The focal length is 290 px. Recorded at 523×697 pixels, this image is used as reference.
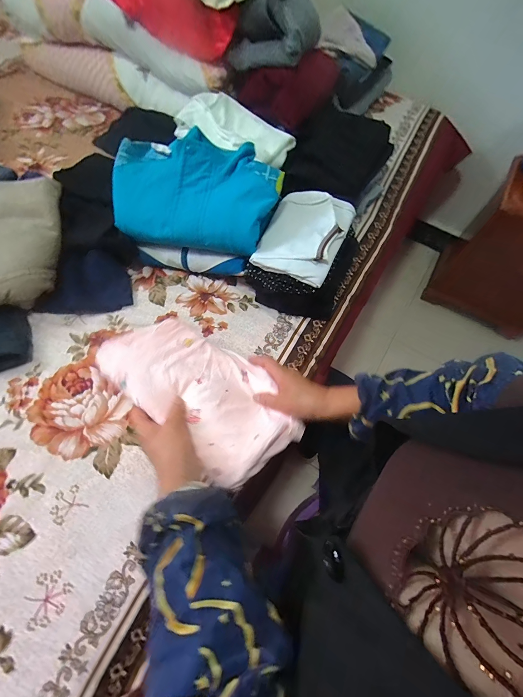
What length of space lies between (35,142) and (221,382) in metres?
0.878

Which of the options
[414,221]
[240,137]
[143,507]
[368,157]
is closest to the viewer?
[143,507]

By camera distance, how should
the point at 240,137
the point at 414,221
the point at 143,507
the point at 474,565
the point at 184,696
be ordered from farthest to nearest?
the point at 414,221, the point at 240,137, the point at 143,507, the point at 184,696, the point at 474,565

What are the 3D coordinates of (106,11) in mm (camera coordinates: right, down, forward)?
(-366, -798, 677)

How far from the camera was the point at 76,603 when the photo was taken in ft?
1.224

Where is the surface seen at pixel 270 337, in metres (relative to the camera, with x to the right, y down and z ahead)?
(0.017, -0.022, 0.552)

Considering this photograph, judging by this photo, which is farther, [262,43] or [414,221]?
[414,221]

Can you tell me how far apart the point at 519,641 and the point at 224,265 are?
56.5 centimetres

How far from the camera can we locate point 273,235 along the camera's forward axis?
1.795 ft

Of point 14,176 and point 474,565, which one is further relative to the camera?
point 14,176

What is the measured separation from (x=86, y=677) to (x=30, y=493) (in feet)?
0.781

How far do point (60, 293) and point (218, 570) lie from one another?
0.575m

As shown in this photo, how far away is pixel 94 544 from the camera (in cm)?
40.0

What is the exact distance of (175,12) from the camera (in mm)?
628

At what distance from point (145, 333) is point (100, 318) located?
0.161m

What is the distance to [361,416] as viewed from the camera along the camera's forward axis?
37.1 cm

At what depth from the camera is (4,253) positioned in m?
0.523

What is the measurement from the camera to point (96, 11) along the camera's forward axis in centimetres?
68.5

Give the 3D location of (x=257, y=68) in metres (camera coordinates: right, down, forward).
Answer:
(-0.009, -0.646, 0.661)

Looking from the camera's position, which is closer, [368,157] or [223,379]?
[223,379]

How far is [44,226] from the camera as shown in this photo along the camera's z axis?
551mm

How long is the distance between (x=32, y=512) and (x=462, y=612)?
20.39 inches

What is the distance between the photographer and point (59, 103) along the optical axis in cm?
84.3
